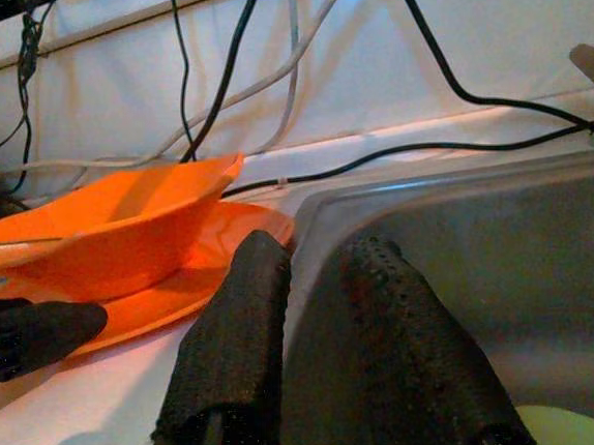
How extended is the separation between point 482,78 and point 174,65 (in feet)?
1.014

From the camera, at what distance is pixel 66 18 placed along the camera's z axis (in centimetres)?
42.8

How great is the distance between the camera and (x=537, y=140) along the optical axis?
37.4cm

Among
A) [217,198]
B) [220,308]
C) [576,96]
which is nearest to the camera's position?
[220,308]

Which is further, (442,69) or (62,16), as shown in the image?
(62,16)

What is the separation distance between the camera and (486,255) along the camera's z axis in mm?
336

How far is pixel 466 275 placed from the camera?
340 mm

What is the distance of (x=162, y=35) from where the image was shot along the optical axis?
1.404ft

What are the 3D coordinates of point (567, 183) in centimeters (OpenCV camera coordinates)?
(20.3, -2.9, 31.3)

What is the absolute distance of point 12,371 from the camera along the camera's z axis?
0.566 feet

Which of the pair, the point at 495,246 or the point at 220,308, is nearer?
the point at 220,308

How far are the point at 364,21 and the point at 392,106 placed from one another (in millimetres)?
84

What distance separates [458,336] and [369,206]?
0.279 meters

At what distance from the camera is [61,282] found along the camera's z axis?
0.229 metres

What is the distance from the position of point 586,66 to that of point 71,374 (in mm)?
378

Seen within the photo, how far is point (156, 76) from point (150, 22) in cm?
5.4

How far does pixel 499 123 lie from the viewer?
0.385 m

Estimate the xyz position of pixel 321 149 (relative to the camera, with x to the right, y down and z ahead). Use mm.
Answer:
(25, -78, 439)

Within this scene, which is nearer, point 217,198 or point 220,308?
point 220,308

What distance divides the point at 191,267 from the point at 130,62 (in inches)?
11.24

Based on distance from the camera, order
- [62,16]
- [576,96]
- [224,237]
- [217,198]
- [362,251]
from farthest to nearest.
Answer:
[62,16]
[576,96]
[224,237]
[217,198]
[362,251]

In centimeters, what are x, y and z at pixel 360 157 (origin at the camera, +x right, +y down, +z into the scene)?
(6.6, -6.7, 43.0)

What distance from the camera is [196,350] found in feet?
0.210
